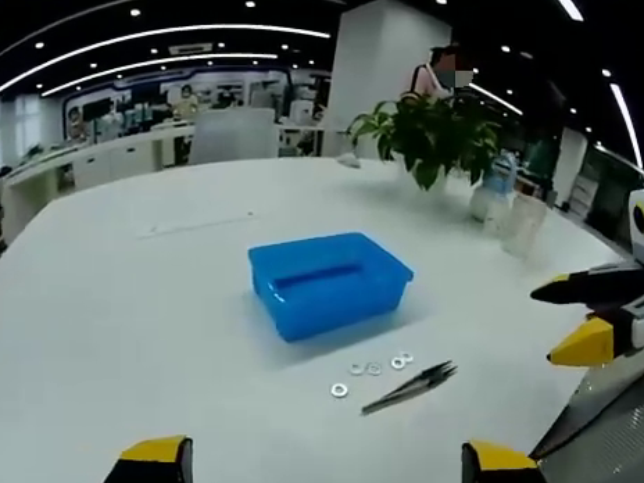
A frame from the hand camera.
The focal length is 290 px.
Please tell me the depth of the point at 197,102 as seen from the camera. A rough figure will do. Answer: Around 434 centimetres
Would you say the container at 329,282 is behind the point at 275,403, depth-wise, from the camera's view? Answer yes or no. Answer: Yes
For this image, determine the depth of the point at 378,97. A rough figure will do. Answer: Around 251 centimetres
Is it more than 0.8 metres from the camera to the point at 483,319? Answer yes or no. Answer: No
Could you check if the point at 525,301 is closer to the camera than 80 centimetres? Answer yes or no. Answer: Yes
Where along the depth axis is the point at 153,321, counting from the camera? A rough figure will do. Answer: Around 30 centimetres
